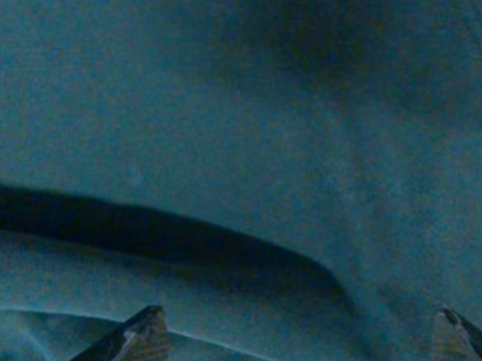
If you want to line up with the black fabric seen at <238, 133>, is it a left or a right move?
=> left
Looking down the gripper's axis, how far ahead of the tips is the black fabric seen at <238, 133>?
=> 101 mm
